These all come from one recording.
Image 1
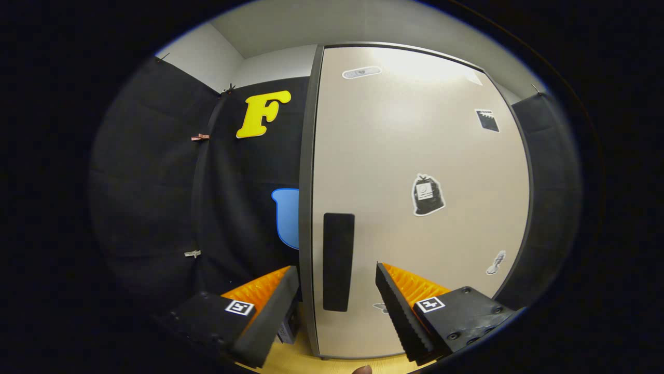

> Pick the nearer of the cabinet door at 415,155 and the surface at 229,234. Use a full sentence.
The nearer to the camera, of the cabinet door at 415,155 and the surface at 229,234, is the cabinet door at 415,155.
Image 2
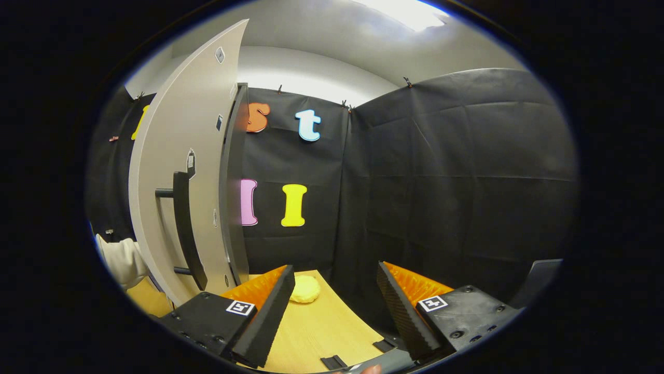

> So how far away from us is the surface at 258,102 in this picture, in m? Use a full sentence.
The distance between the lens and the surface at 258,102 is 0.615 m.
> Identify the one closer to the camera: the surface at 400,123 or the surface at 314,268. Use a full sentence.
Looking at the surface at 400,123 and the surface at 314,268, what sits nearer the lens is the surface at 400,123.
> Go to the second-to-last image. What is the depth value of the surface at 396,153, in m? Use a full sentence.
Seen from the camera, the surface at 396,153 lies at a depth of 0.186 m.
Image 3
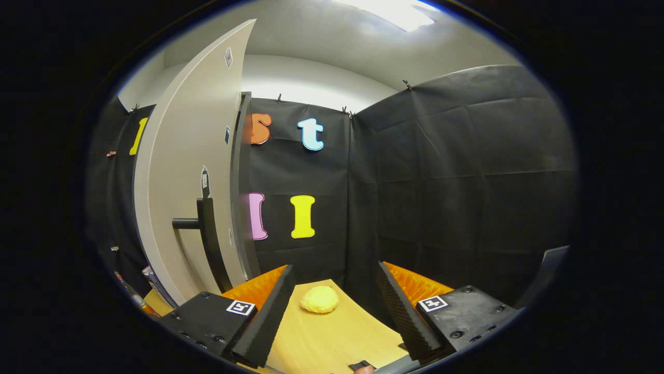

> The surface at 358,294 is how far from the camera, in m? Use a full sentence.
From the look of it, the surface at 358,294 is 0.669 m from the camera.
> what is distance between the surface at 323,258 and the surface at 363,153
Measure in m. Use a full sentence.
The distance separating the surface at 323,258 and the surface at 363,153 is roughly 0.592 m.
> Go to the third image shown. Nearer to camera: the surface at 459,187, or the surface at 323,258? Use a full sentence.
Of the surface at 459,187 and the surface at 323,258, the one in front from the camera's view is the surface at 459,187.
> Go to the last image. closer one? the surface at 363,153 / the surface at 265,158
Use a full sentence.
Of the two, the surface at 363,153 and the surface at 265,158, the one nearest the camera is the surface at 265,158.
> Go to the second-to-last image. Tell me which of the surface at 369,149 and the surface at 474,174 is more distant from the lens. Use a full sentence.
Ranking the surface at 369,149 and the surface at 474,174 by depth, the farther comes out as the surface at 369,149.
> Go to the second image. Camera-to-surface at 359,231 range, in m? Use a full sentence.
From where the picture was taken, the surface at 359,231 is about 0.677 m away.
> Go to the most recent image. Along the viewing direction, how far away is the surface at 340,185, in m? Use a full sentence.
The distance from the camera to the surface at 340,185 comes out to 0.799 m.
